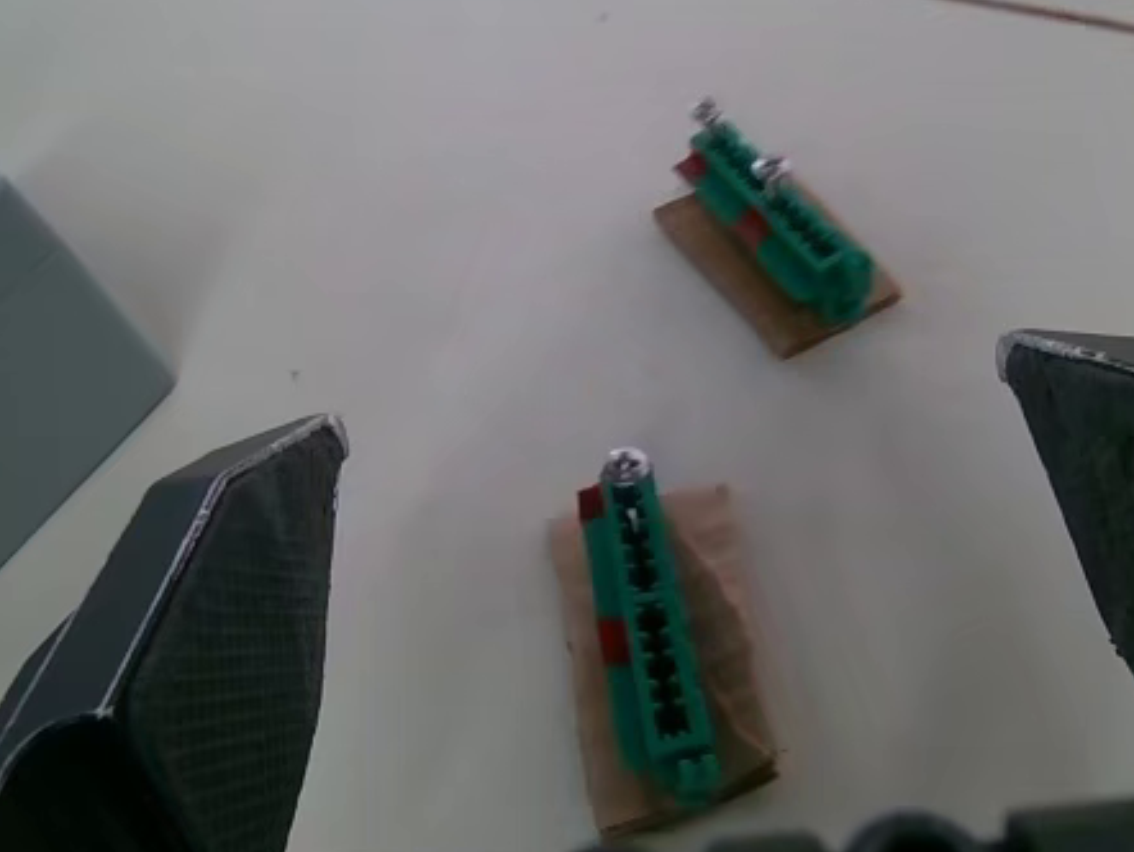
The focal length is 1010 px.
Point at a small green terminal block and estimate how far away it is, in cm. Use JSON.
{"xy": [658, 699], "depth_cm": 12.3}
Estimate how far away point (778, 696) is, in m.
0.133
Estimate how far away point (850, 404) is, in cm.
16.1
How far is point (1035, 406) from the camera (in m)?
0.100
